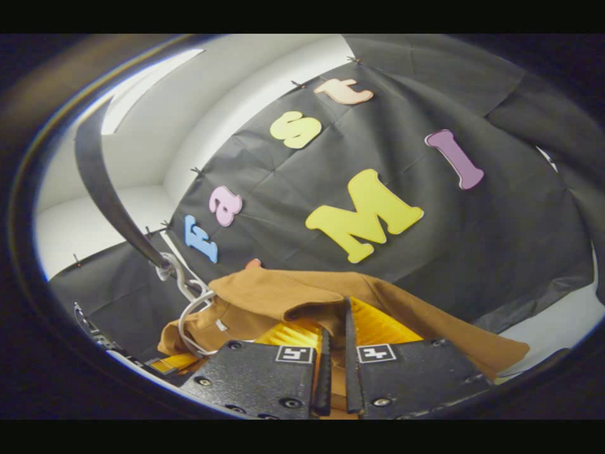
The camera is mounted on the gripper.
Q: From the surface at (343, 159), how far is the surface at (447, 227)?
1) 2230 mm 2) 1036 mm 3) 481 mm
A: 3
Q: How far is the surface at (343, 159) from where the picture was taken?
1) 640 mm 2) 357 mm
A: 1
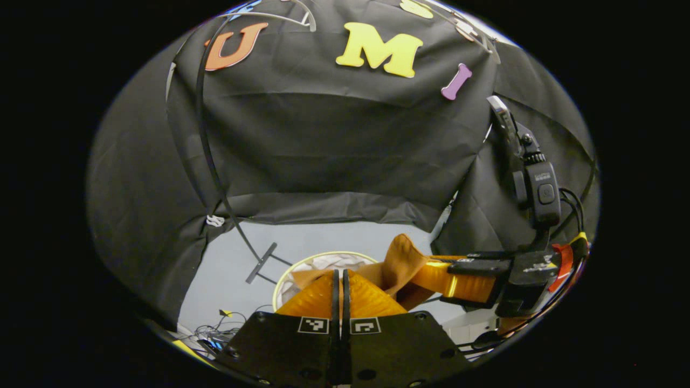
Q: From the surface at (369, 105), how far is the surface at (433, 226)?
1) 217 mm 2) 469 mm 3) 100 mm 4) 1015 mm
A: 4
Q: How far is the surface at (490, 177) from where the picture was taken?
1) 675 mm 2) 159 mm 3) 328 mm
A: 1
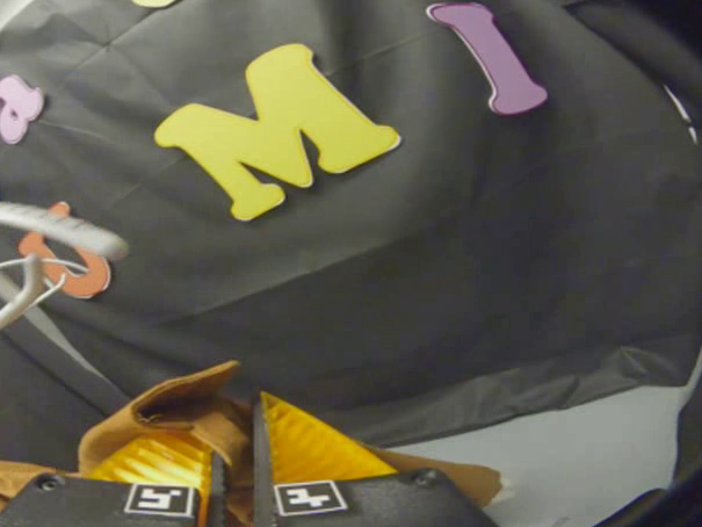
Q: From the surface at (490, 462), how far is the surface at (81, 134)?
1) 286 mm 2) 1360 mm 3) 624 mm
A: 2
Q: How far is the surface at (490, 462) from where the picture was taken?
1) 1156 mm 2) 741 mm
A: 2
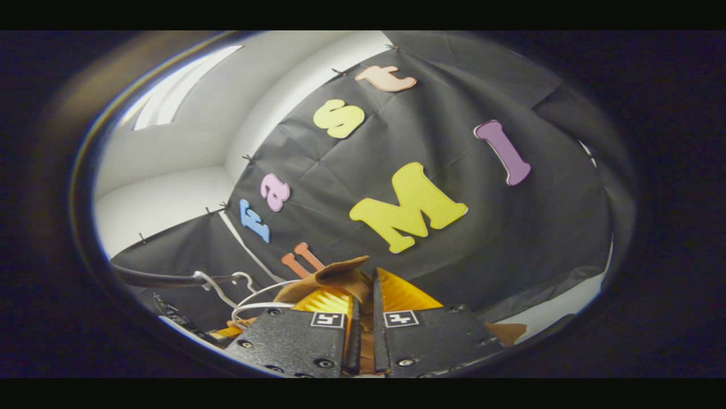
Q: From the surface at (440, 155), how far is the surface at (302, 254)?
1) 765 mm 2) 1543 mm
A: 1
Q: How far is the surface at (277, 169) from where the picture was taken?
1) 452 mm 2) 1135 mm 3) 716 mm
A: 3
